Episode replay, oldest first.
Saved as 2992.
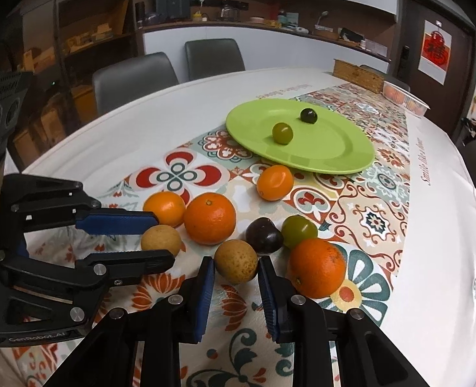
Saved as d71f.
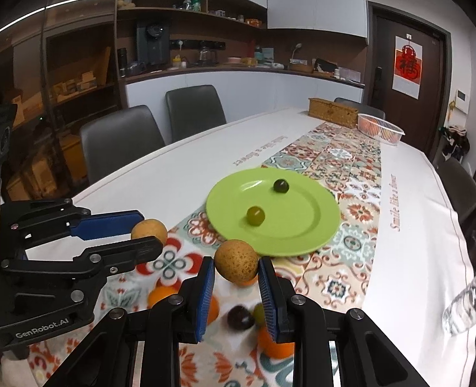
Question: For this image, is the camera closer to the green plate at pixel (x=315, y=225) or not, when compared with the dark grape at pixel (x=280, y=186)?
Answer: yes

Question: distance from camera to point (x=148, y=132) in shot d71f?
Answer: 841 millimetres

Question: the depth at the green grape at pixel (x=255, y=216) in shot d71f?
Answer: 286 millimetres

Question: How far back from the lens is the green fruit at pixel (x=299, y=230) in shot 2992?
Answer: 138 millimetres

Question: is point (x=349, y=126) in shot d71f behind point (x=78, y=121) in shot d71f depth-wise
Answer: no

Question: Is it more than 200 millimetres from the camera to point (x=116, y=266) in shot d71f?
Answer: no

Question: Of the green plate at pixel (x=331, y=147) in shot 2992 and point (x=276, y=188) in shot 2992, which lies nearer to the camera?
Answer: point (x=276, y=188) in shot 2992

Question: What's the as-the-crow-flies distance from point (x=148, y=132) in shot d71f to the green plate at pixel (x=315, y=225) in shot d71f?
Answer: 839 millimetres

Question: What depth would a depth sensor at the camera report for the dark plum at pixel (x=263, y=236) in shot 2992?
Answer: 136 millimetres

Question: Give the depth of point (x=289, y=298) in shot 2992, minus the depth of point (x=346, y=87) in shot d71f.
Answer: -1398 millimetres

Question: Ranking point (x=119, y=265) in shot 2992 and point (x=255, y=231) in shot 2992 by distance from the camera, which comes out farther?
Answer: point (x=255, y=231) in shot 2992

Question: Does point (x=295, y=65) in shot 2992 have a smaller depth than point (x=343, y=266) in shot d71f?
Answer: no

